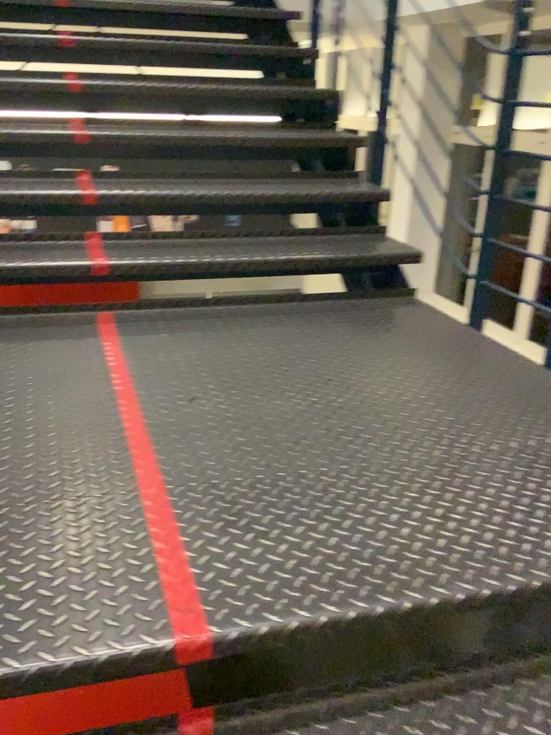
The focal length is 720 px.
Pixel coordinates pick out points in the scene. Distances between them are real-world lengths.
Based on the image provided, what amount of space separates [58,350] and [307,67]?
2.24m

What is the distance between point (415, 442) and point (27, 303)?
4.45 feet

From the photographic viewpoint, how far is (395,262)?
8.74 feet

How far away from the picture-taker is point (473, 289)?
242cm

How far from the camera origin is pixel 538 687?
1.14 meters

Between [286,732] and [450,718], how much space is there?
0.82 feet

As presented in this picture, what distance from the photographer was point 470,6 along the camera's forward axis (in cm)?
239

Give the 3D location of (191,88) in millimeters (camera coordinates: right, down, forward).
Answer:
(-360, -1192, 3113)

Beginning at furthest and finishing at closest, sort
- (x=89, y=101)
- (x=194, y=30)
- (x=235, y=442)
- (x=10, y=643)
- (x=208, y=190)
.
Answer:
(x=194, y=30) > (x=89, y=101) > (x=208, y=190) > (x=235, y=442) > (x=10, y=643)

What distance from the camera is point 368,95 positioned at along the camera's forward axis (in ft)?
9.97

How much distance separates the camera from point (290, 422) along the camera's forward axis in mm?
1605

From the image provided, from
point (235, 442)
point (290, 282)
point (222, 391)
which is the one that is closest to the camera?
point (235, 442)

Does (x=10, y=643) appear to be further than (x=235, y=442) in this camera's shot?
No

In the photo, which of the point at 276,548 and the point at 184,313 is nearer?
the point at 276,548

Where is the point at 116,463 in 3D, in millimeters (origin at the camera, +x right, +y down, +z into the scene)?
(-309, 186, 1392)

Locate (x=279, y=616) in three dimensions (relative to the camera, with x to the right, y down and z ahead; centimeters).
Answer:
(1, 35, 101)

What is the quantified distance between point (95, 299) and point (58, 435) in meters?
0.92

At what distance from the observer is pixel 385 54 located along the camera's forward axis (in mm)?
2946

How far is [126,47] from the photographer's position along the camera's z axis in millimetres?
3334

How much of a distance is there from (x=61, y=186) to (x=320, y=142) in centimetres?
113

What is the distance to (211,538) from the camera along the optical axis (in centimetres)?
117

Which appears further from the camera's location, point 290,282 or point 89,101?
point 89,101

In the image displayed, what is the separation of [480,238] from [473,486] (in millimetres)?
1203
